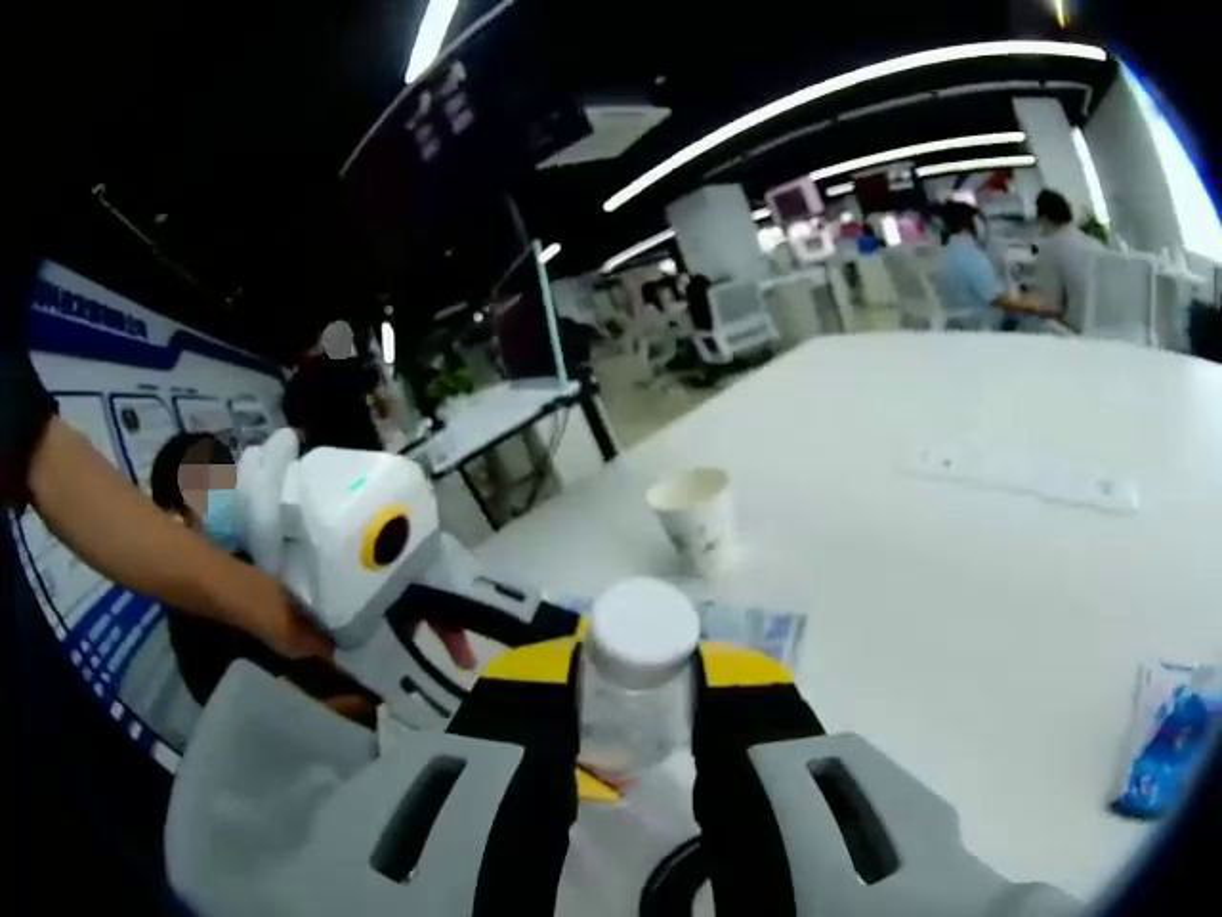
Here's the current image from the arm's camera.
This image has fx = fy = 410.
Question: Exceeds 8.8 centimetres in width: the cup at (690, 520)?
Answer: No

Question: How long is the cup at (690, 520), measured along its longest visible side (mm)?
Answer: ~91 millimetres

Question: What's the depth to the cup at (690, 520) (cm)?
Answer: ~31.9 centimetres

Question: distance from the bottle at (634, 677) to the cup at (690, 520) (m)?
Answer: ~0.228 metres

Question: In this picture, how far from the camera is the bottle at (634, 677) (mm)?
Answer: ~96 millimetres

